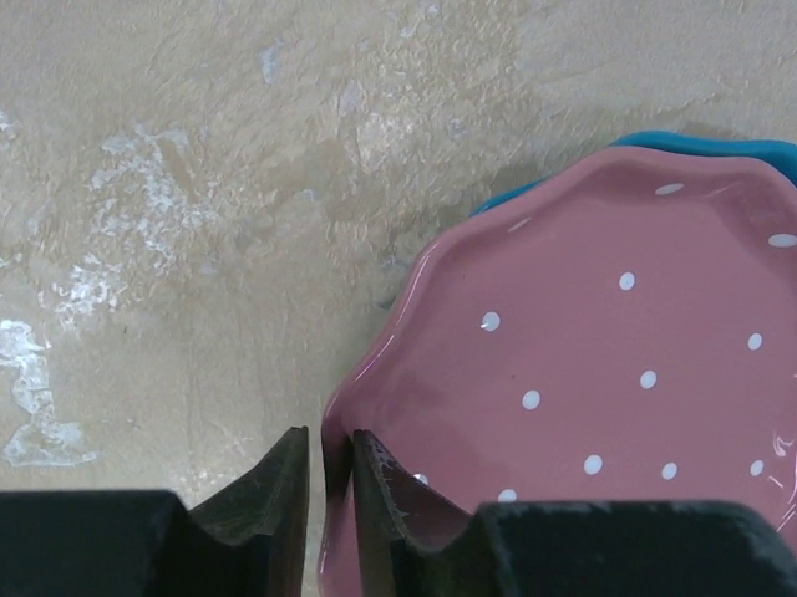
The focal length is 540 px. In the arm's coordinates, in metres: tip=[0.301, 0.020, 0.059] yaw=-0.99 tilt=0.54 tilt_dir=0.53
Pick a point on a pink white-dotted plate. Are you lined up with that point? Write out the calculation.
Pink white-dotted plate: at (609, 360)
Spot straight below the gripper: (329, 424)
Error right in the picture ~ 0.091 m
Error up in the picture ~ 0.013 m
Picture right, in the arm's axes = (cos(yaw), sin(yaw)) = (cos(-0.99), sin(-0.99)) = (0.549, -0.836)
Picture up, in the arm's axes = (-sin(yaw), cos(yaw)) = (0.836, 0.549)
Move = error right * picture right + error up * picture up = 0.091 * (0.549, -0.836) + 0.013 * (0.836, 0.549) = (0.061, -0.069) m
Target = tip + move = (0.301, 0.020) + (0.061, -0.069) = (0.362, -0.049) m
Distance to move = sqrt(0.061**2 + (-0.069)**2) = 0.092 m
Lined up (within 0.02 m)? 0.092 >= 0.02, so no
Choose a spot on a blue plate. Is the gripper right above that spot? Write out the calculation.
Blue plate: at (781, 154)
Spot straight below the gripper: (329, 424)
Error right in the picture ~ 0.141 m
Error up in the picture ~ 0.077 m
Picture right, in the arm's axes = (cos(yaw), sin(yaw)) = (cos(-0.99), sin(-0.99)) = (0.549, -0.836)
Picture up, in the arm's axes = (-sin(yaw), cos(yaw)) = (0.836, 0.549)
Move = error right * picture right + error up * picture up = 0.141 * (0.549, -0.836) + 0.077 * (0.836, 0.549) = (0.142, -0.076) m
Target = tip + move = (0.301, 0.020) + (0.142, -0.076) = (0.443, -0.056) m
Distance to move = sqrt(0.142**2 + (-0.076)**2) = 0.161 m
Lined up (within 0.02 m)? 0.161 >= 0.02, so no
